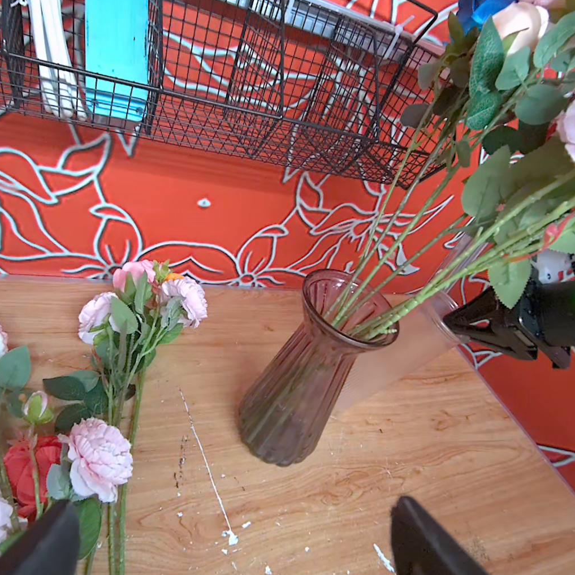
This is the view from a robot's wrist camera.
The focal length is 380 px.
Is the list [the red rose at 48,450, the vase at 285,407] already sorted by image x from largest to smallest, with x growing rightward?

no

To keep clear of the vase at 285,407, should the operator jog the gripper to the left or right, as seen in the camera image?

left

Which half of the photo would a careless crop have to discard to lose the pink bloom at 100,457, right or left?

left

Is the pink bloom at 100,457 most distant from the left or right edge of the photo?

right

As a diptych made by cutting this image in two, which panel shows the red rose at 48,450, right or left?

left

